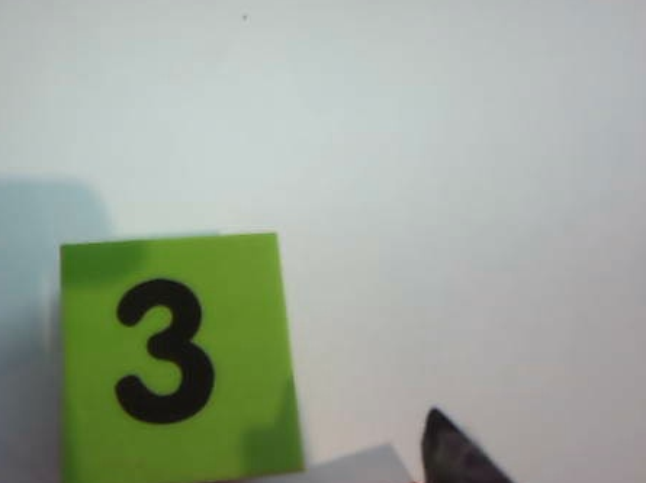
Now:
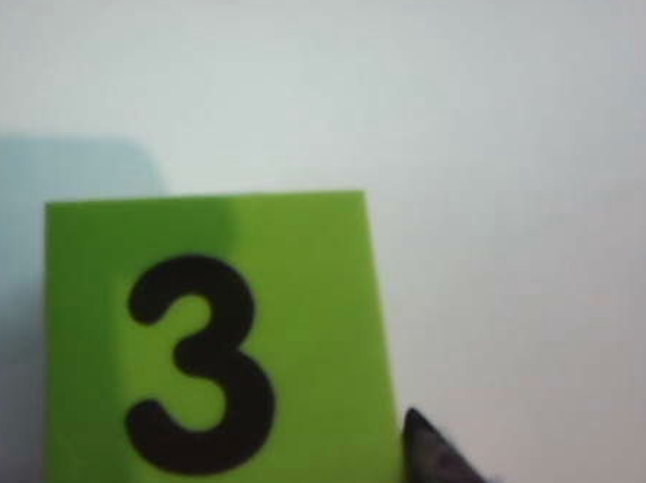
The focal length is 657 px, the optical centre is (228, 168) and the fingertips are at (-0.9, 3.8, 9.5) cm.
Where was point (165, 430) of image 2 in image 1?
[141, 394]
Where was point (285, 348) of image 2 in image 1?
[222, 342]
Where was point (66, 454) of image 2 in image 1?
[76, 411]
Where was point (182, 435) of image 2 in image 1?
[152, 398]
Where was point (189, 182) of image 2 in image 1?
[143, 219]
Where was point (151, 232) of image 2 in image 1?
[133, 264]
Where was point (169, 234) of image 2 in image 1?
[145, 265]
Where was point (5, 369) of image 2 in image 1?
[18, 369]
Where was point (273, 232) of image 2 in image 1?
[215, 263]
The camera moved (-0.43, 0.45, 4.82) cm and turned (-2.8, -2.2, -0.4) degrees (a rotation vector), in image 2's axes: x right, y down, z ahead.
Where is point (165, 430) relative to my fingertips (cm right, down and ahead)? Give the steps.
In image 1: (141, 394)
Lens distortion: small
With the camera's turn undone = (141, 394) rotated by (2.8, 2.2, 0.4) degrees = (166, 357)
Shift in y = 357 - 430 = -73 px
Pixels from centre = 357 - 168 = 189 px
Depth = (focal length * move down - pixels from centre * move ahead) / shift = (657 * 0.45 - 189 * 4.82) / (-73) = (295.65 - 910.98) / (-73) = -615.33 / (-73) = 8.4 cm
Right of the camera = (x - centre x) * depth / focal length = (165 - 228) * 8.4 / 657 = -0.8 cm
Down from the camera = (y - centre y) * depth / focal length = (430 - 168) * 8.4 / 657 = 3.3 cm
From the fingertips = (right, down, depth) - fingertips = (-0.8, 3.3, 8.4) - (-0.9, 3.8, 9.5) = (0.1, -0.5, -1.1) cm
Would the fingertips close on that exact spot? yes
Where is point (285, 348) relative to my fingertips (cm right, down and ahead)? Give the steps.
In image 1: (222, 342)
Lens distortion: small
With the camera's turn undone = (222, 342) rotated by (2.8, 2.2, 0.4) degrees = (246, 308)
Shift in y = 308 - 348 = -40 px
Pixels from centre = 308 - 168 = 140 px
Depth = (focal length * move down - pixels from centre * move ahead) / shift = (657 * 0.45 - 140 * 4.82) / (-40) = (295.65 - 674.8) / (-40) = -379.15 / (-40) = 9.5 cm
Right of the camera = (x - centre x) * depth / focal length = (285 - 228) * 9.5 / 657 = 0.8 cm
Down from the camera = (y - centre y) * depth / focal length = (348 - 168) * 9.5 / 657 = 2.6 cm
From the fingertips = (right, down, depth) - fingertips = (0.8, 2.6, 9.5) - (-0.9, 3.8, 9.5) = (1.7, -1.2, 0.0) cm
Would the fingertips close on that exact spot? maybe
